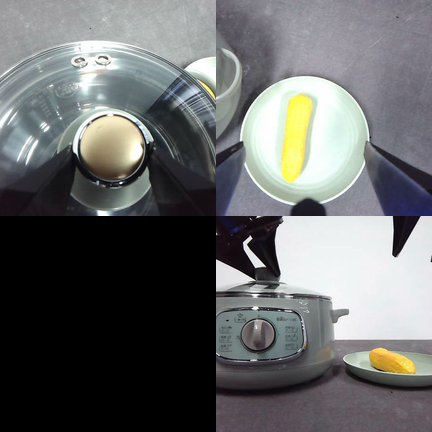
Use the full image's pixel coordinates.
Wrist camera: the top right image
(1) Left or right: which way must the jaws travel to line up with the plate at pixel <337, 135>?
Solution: right
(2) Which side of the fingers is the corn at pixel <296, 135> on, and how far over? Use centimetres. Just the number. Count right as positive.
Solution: -1.3
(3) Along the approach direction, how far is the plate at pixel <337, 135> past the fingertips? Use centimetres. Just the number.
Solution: 18.2
